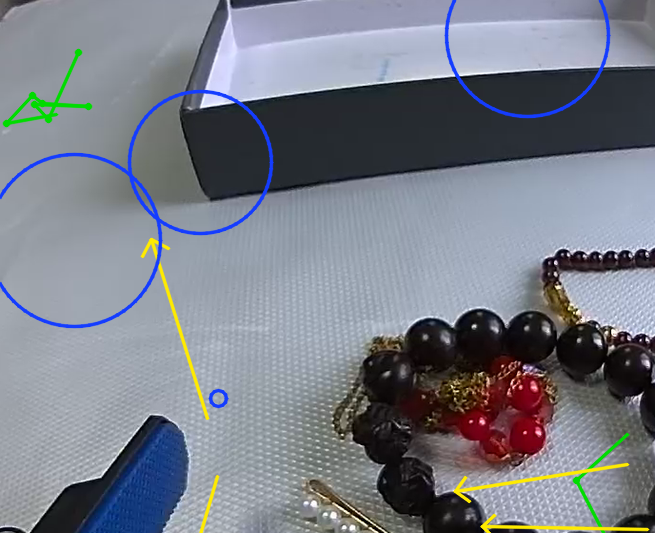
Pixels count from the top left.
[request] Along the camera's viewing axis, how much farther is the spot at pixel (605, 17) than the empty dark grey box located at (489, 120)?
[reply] 5.1 inches
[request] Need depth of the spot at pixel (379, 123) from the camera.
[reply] 8.5 inches
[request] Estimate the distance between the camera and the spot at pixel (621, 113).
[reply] 8.6 inches
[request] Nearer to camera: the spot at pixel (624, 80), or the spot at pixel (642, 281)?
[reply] The spot at pixel (642, 281)
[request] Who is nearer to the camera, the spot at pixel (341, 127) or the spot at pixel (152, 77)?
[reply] The spot at pixel (341, 127)
